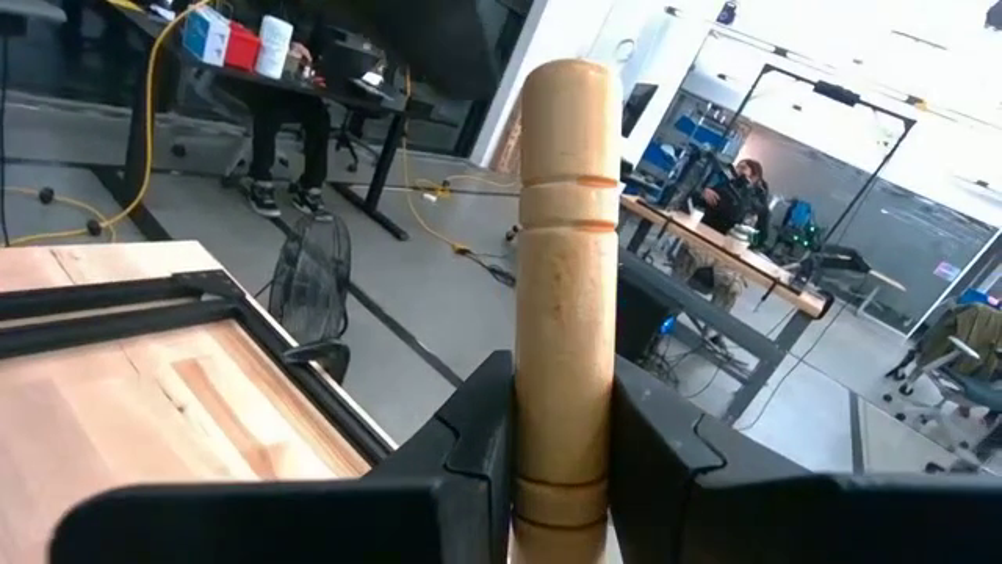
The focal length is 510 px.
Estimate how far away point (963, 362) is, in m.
3.776
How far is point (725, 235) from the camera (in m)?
3.001
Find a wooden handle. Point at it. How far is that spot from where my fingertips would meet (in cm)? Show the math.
Where the fingertips would meet: pixel (561, 370), depth ≈ 10.9 cm
Wooden handle: pixel (569, 206), depth ≈ 8.3 cm
Ahead = object depth − fingertip depth = 8.3 − 10.9 = -2.6 cm
Right of the fingertips ≈ -0.1 cm
Down from the fingertips ≈ -3.1 cm
Total distance = √(ahead² + right² + down²) = √((-2.6)² + (-0.1)² + (-3.1)²) = 4.0 cm
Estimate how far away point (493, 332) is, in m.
2.711
